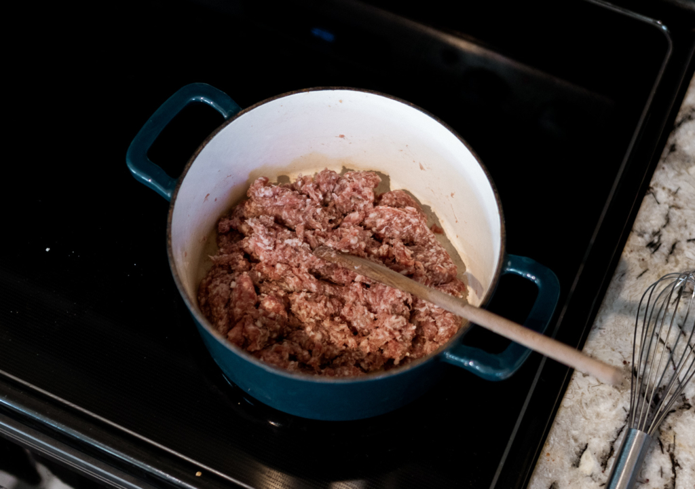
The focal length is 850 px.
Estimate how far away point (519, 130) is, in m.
0.77
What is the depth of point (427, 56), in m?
0.79
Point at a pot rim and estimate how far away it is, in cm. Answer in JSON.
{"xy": [306, 375], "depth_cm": 52.3}
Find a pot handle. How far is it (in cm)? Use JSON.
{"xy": [532, 321], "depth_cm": 57.0}
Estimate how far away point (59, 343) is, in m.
0.66
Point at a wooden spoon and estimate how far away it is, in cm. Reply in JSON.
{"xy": [478, 315], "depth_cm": 53.8}
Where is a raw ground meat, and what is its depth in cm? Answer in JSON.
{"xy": [321, 291], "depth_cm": 64.0}
